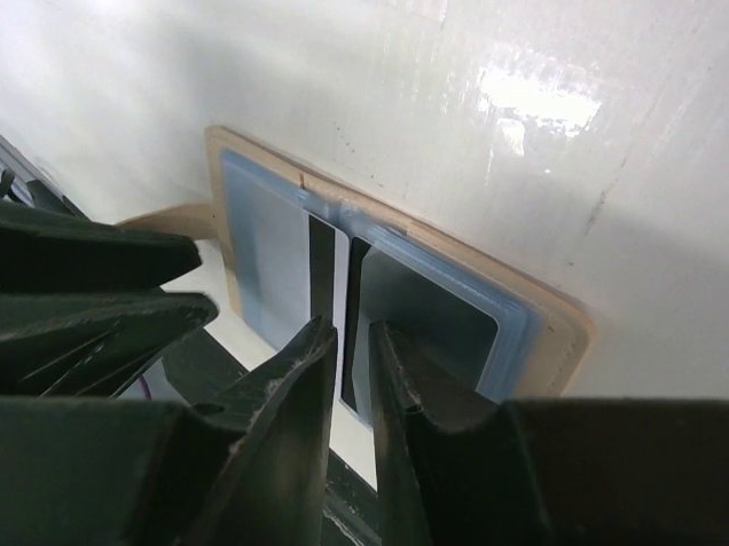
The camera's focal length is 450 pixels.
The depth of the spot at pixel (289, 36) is 13.5 cm.
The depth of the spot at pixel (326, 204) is 15.3 cm.
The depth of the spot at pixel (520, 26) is 9.3 cm.
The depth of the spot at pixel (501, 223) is 11.7 cm.
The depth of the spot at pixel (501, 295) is 12.2 cm.
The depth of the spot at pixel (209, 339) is 29.9 cm.
